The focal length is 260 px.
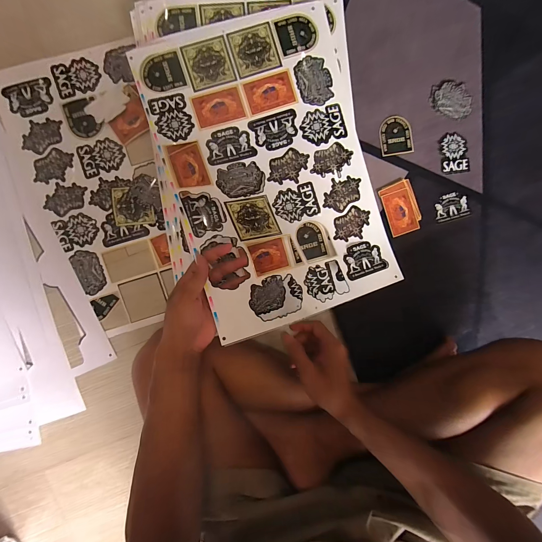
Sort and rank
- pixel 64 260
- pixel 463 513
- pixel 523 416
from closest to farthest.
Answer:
pixel 463 513, pixel 523 416, pixel 64 260

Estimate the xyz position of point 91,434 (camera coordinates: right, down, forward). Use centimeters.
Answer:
(-33.0, 30.0, 47.6)

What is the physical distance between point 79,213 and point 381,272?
0.531m

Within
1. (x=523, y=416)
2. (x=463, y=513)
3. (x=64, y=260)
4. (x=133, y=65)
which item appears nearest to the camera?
(x=463, y=513)

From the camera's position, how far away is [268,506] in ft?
1.191

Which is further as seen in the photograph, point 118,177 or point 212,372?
point 118,177

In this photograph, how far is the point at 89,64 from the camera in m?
0.439

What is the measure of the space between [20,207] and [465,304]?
32.13 inches

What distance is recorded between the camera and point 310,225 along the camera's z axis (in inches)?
17.41

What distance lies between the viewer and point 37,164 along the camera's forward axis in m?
0.441

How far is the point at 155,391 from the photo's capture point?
320 millimetres

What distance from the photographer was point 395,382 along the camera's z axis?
1.490 ft

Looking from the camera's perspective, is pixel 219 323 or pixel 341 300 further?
pixel 341 300

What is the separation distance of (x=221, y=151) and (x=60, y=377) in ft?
1.597

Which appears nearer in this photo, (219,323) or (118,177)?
(219,323)

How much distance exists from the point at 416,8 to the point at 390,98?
0.541ft

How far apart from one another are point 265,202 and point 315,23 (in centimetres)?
30.0

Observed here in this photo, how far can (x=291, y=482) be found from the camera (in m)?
0.381

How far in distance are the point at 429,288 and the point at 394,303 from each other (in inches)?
2.72

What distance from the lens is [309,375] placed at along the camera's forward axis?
338 millimetres

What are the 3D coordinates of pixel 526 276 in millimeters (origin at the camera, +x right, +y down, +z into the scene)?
(494, 11, 501)

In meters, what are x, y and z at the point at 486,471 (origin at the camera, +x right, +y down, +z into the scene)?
(0.292, 0.272, 0.351)

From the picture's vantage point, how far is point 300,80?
42.4 cm
